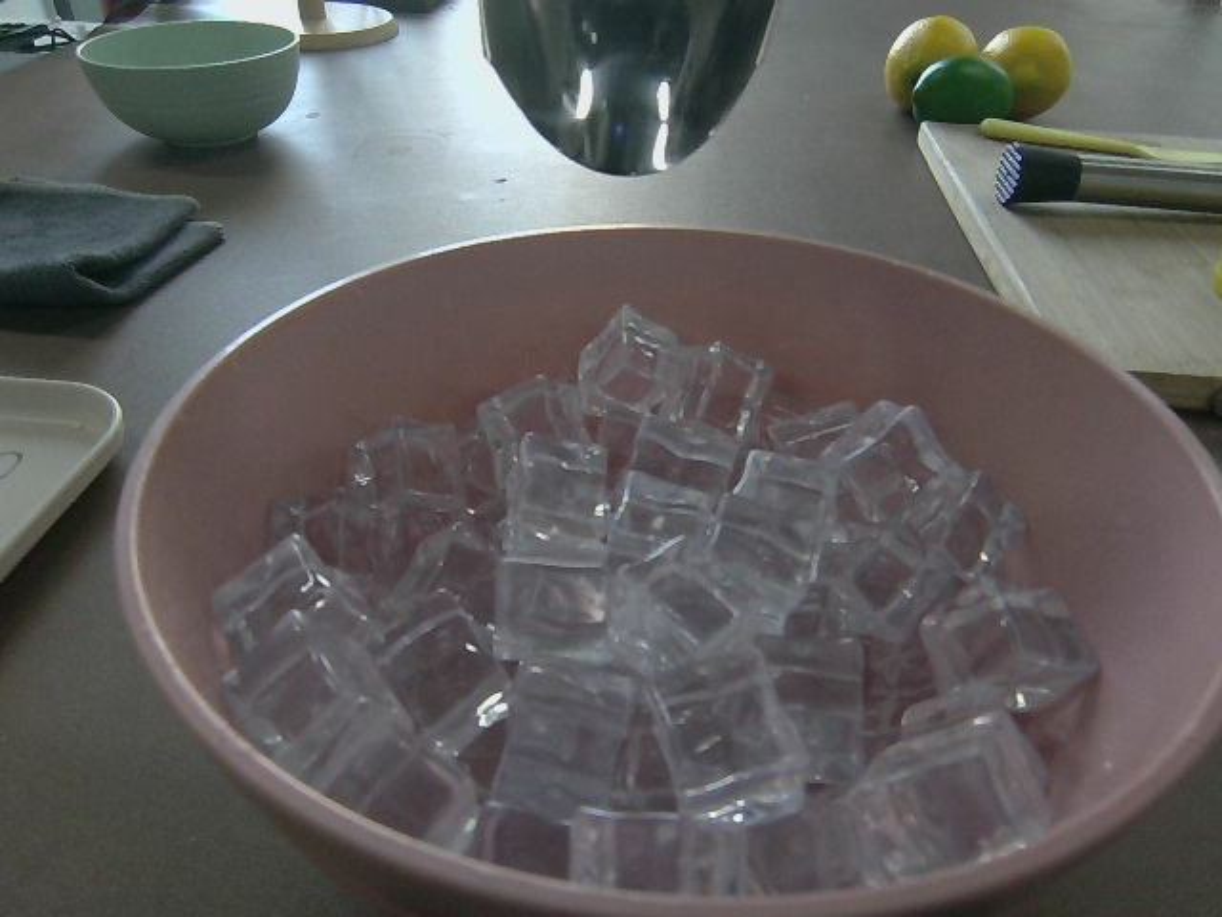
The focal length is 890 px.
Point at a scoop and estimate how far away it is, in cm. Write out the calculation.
Location: (625, 85)
Edges: (506, 87), (743, 87)
Span in the image = 743 - 506 = 237 px
Physical span ~ 5.9 cm
Depth = focal length * physical span / span in the image = 890 * 5.9 / 237 = 22.2 cm
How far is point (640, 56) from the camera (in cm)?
20.3
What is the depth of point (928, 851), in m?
0.150
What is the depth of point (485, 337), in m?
0.273
